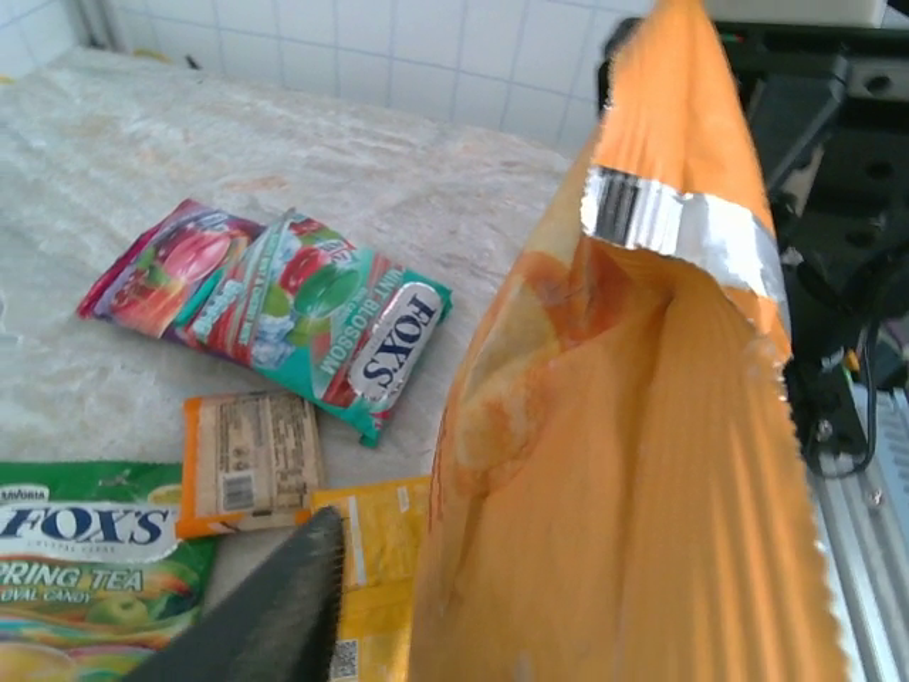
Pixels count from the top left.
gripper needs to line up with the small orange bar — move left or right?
left
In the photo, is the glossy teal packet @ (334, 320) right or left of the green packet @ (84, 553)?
right
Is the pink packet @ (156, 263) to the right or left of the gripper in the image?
left
